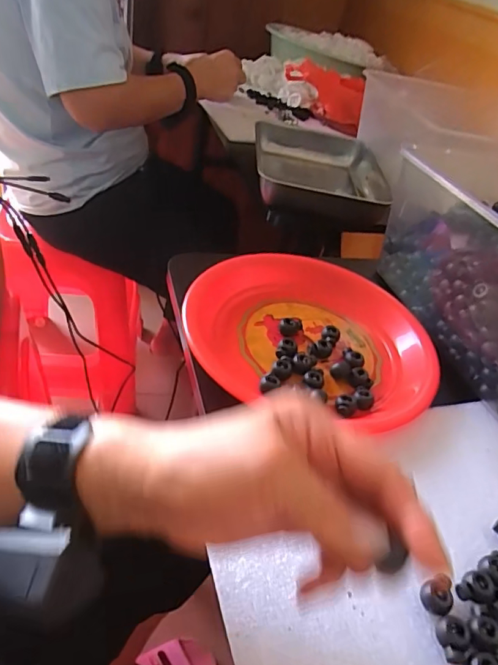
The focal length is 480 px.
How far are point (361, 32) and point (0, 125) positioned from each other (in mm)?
969

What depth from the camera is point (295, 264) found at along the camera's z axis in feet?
1.690

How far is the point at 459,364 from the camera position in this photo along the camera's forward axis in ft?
1.479

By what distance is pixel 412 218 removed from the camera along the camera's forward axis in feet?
1.796

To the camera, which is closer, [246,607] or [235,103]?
[246,607]

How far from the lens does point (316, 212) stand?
0.663 metres

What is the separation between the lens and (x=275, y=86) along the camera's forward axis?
3.605 feet

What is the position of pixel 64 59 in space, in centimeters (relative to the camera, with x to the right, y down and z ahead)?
(-24.7, -36.5, 63.8)

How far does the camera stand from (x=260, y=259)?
1.661 ft

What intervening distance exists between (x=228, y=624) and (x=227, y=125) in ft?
2.952

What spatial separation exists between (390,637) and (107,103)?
722 millimetres

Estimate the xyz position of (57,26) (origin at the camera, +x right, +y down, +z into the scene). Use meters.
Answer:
(-0.249, -0.396, 0.619)

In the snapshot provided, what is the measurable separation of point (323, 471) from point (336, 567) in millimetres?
59

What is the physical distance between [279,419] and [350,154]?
713 mm

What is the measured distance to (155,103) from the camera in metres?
0.757

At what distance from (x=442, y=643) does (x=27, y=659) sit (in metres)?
0.321

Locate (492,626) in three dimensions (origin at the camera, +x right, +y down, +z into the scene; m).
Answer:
(0.136, 0.164, 0.267)

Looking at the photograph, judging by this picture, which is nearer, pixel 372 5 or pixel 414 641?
pixel 414 641

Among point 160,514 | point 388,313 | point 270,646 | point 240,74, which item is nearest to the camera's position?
point 160,514

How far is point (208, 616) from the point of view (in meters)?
0.992

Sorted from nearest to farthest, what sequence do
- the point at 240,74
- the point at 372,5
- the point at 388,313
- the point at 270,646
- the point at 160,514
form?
the point at 160,514 → the point at 270,646 → the point at 388,313 → the point at 240,74 → the point at 372,5

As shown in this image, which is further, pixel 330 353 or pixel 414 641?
pixel 330 353

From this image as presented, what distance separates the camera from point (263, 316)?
468mm
